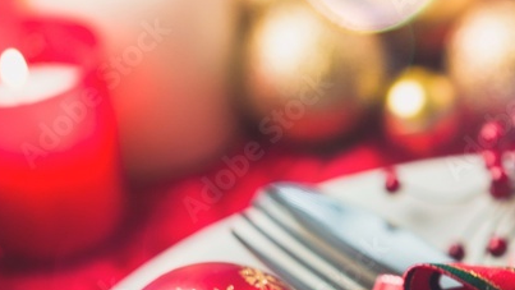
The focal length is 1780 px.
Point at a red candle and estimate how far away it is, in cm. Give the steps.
Pixel: (41, 143)
Opposite edges: (38, 21), (46, 256)
Span in pixels = sqrt((46 - 38)^2 + (256 - 21)^2) = 235 px
Actual span: about 9.0 cm
Depth = focal length * actual span / span in pixels = 1780 * 9.0 / 235 = 68.2 cm
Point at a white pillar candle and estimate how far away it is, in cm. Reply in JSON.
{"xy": [145, 14], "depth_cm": 70.8}
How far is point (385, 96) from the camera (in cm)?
71.9
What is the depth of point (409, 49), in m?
0.740
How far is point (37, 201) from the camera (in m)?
0.679
